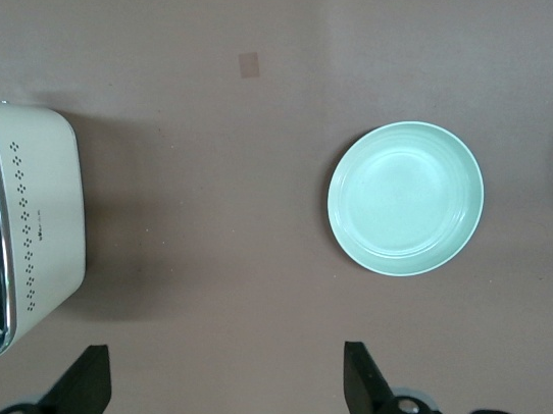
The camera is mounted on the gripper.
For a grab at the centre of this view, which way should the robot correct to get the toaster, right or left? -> left
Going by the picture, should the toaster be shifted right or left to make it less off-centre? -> right
